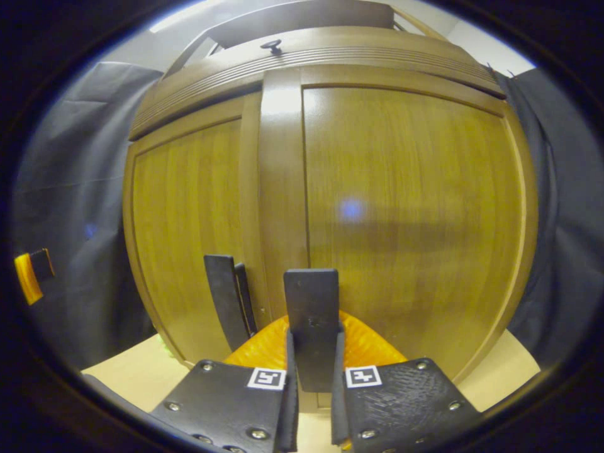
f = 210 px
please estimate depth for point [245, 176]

14.4 cm

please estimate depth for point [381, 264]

13.6 cm

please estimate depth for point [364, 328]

10.7 cm

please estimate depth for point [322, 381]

9.5 cm

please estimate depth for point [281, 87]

11.9 cm

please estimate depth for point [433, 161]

12.0 cm

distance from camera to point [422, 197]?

12.6 cm

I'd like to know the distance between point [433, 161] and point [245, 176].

14.3 cm

